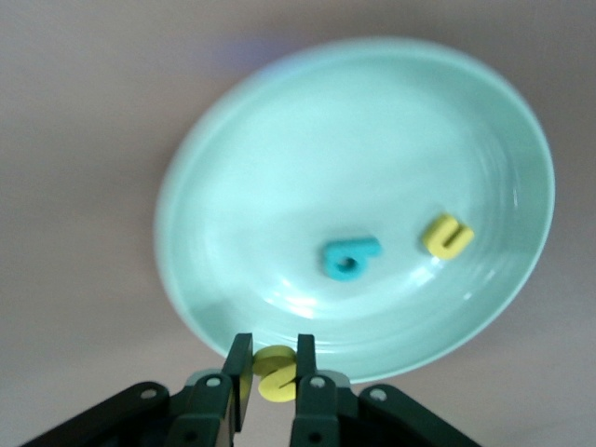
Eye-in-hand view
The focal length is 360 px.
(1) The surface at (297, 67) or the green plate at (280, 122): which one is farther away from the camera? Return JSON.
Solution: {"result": "green plate at (280, 122)"}
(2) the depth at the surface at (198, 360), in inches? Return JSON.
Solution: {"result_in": 9.7}
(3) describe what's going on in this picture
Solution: a black two-fingered gripper is holding a yellow s-shaped piece at the edge of a round, pale turquoise dish. inside the dish are a blue piece with a round hole and a yellow u-shaped piece. it all sits on a plain greyish-beige surface, and the picture is a bit blurry.
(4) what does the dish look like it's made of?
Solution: shiny plastic, by the look of it
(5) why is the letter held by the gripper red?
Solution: it's not red, it's yellow
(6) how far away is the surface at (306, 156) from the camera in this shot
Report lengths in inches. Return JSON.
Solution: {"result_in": 6.9}
